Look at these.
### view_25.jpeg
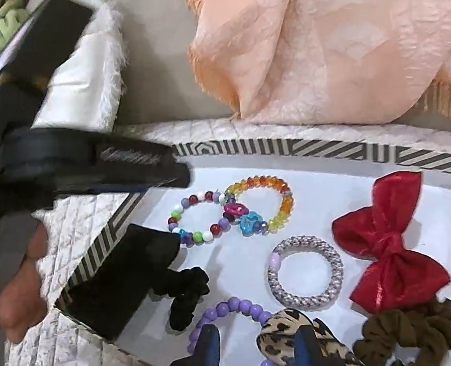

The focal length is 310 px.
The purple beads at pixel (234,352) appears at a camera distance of 0.179 m.
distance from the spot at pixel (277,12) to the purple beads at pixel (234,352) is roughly 0.343 m
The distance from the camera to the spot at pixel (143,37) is 0.495 m.
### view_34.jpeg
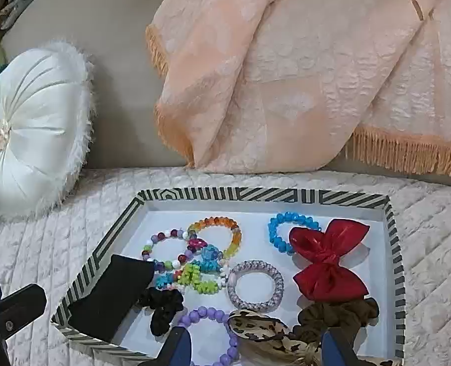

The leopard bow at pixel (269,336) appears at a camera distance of 0.202 m.
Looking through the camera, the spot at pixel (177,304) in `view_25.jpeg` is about 0.206 m away.
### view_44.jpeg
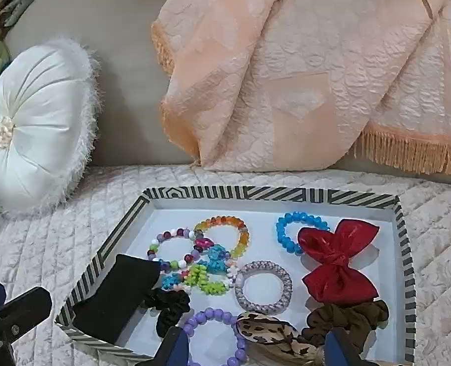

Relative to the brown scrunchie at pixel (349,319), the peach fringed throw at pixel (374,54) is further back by 0.118 m.
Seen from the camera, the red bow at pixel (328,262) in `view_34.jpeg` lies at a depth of 0.263 m.
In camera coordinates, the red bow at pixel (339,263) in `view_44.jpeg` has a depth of 0.256 m.
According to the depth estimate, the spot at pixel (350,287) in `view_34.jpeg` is 0.229 m from the camera.
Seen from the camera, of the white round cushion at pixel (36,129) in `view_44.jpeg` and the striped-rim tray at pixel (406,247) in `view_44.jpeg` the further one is the white round cushion.
